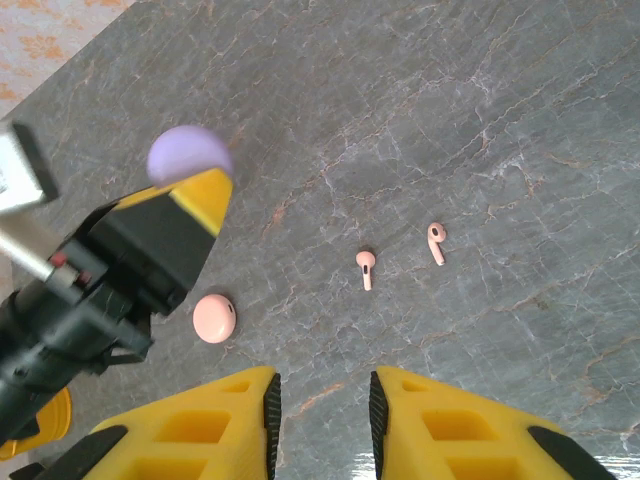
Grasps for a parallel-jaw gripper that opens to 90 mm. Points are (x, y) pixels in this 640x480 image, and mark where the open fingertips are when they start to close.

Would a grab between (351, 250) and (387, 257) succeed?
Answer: Yes

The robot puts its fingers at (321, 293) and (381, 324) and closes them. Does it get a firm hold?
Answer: No

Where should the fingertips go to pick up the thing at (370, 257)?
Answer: [[347, 265], [386, 275]]

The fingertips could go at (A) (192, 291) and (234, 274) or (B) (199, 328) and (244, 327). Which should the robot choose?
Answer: B

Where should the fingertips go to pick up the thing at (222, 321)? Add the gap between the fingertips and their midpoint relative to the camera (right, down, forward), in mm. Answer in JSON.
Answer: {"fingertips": [[215, 284], [225, 351]], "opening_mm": 69, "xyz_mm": [-108, 84, 408]}

